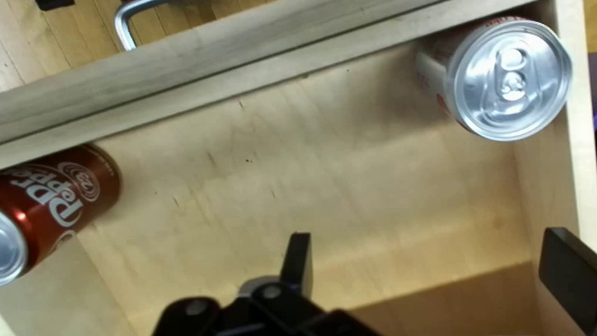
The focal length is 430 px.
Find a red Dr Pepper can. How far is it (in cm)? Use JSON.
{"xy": [36, 201], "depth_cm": 23.7}
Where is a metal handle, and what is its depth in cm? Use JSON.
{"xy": [122, 20], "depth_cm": 24.6}
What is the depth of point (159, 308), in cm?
36.3
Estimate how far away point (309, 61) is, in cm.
19.7
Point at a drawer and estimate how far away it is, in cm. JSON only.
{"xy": [328, 155], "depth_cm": 31.7}
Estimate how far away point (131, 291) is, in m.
0.357
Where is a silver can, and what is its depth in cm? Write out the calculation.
Pixel: (492, 64)
Edge pixels: (482, 21), (512, 140)
Size in the image = √((512 - 482)² + (140 - 21)²) = 123 px
True size ≈ 5.7 cm
Depth = focal length · true size / size in the image = 430 · 5.7 / 123 = 19.9 cm
